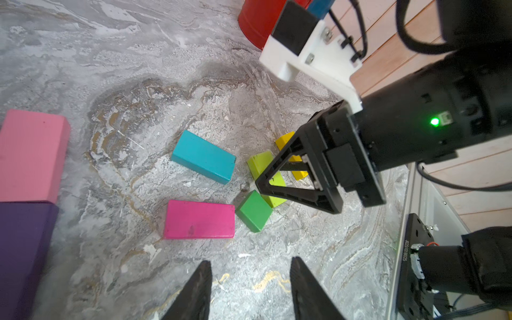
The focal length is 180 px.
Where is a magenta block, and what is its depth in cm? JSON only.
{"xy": [194, 220], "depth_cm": 15.2}
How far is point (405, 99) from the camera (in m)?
0.12
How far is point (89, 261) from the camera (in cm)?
12.4
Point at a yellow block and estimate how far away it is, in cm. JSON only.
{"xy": [299, 176], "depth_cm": 23.9}
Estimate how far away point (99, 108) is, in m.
0.16
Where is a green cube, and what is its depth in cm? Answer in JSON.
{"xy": [253, 211], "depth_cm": 18.2}
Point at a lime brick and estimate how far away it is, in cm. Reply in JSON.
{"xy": [258, 161], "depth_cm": 20.6}
